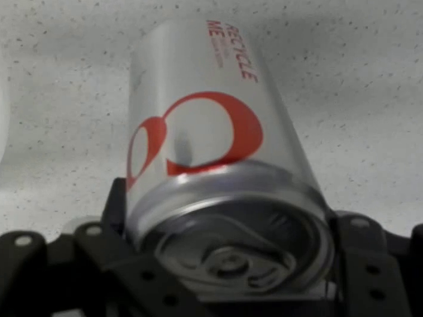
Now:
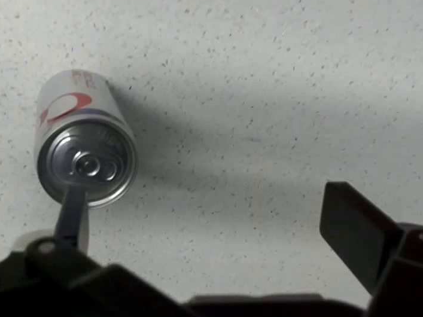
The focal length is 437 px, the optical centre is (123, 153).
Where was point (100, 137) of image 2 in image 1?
moved
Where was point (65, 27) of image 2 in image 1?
out of view
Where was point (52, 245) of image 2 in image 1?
on the gripper
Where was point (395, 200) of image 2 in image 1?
out of view
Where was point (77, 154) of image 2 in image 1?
moved
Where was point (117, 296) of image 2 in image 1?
on the gripper
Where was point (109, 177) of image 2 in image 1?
moved
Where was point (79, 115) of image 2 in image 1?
moved
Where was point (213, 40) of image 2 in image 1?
out of view
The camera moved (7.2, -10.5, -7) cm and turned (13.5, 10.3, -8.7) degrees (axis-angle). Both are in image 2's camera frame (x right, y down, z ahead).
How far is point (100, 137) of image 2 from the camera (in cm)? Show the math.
In image 1: it moved, so can't triangulate
Depth by eye ≈ 22.7 cm
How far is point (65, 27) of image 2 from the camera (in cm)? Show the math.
In image 1: out of view, so can't triangulate
Depth by eye ≈ 30.0 cm
